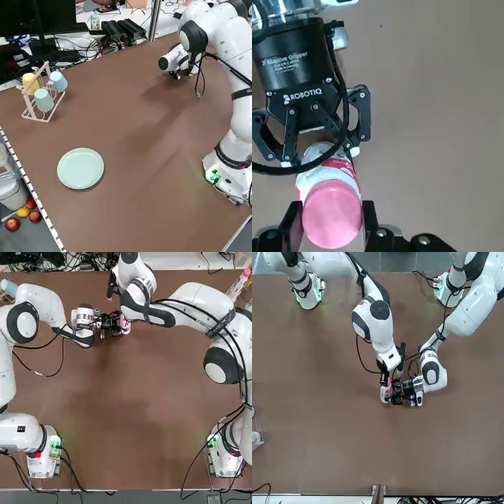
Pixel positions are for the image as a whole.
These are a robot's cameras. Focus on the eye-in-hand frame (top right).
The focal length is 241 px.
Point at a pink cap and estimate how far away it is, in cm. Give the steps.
Position in the image: (331, 214)
Edge pixels: (329, 180), (334, 248)
Span in the image = √((334 − 329)² + (248 − 180)²) = 68 px
Physical span ≈ 4.4 cm
Depth = focal length × physical span / span in the image = 241 × 4.4 / 68 = 15.6 cm
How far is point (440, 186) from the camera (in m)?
0.388
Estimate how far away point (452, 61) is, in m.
0.393
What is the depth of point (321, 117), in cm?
22.0
